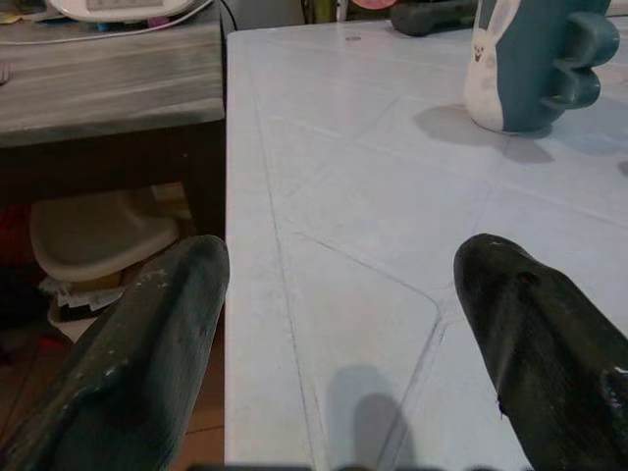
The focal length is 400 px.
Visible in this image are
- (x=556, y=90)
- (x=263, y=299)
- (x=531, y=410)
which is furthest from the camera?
(x=556, y=90)

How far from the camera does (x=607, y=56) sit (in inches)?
8.68

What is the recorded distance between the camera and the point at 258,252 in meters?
0.20

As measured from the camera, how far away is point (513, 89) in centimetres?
26.1

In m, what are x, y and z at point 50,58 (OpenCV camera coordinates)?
(-0.350, -0.230, 0.512)

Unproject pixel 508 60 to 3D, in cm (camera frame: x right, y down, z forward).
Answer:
(12.1, -11.2, 25.4)

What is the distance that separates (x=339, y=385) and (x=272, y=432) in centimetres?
2.8

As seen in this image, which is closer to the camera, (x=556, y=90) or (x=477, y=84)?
(x=556, y=90)

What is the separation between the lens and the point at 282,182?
254 mm

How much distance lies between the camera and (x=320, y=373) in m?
0.15

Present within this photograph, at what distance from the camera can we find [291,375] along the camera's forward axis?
0.15m

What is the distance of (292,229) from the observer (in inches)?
8.53

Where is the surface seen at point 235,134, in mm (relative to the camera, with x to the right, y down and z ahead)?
(-67, -79, 314)

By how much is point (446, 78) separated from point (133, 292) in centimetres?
39.9

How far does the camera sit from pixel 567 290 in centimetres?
6.9

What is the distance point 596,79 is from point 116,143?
1.244ft

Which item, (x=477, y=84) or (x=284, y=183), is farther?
(x=477, y=84)

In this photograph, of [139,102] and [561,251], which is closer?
[561,251]

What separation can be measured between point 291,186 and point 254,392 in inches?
5.37

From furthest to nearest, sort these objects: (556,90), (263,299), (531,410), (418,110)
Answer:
(418,110) → (556,90) → (263,299) → (531,410)

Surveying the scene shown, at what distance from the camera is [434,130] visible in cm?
30.3

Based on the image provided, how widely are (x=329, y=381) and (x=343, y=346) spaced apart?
0.052ft

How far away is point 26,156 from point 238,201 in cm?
25.7
